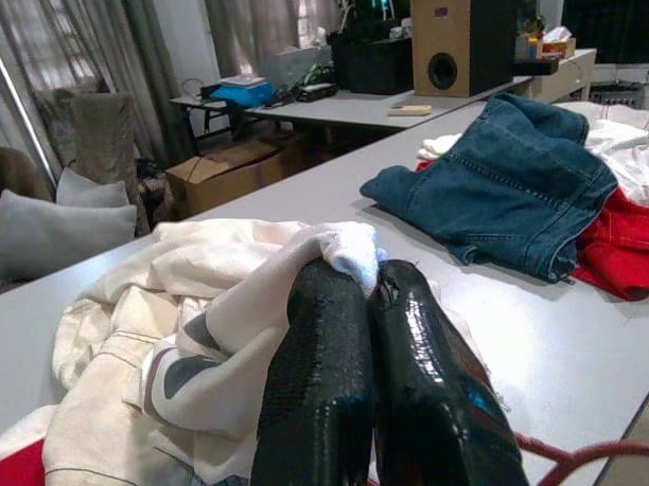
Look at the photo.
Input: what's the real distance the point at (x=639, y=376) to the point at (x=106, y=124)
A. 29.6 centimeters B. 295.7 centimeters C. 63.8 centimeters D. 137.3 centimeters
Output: D.
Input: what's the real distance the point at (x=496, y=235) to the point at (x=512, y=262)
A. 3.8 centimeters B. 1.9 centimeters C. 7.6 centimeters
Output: A.
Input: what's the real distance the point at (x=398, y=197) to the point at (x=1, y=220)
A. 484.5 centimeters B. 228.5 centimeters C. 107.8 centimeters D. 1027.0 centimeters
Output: C.
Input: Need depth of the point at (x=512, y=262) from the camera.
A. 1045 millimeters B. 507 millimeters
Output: B.
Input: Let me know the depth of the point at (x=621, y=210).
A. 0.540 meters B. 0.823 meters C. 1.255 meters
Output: A.
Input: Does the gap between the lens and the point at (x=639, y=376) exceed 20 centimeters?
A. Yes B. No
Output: A.
